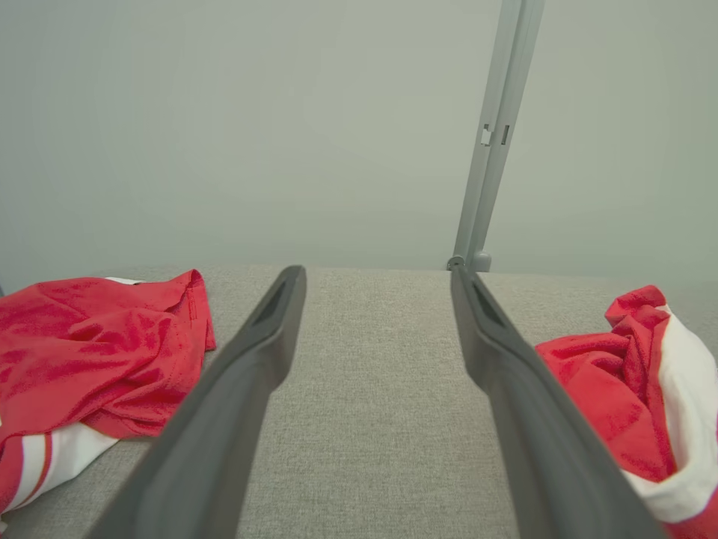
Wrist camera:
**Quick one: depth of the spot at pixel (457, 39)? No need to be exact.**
56 cm

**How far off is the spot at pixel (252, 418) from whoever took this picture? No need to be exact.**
7 cm

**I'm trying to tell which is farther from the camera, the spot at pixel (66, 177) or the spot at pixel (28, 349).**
the spot at pixel (66, 177)

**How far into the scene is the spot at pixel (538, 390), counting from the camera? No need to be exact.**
7 cm

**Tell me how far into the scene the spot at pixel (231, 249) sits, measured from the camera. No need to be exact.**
74 cm

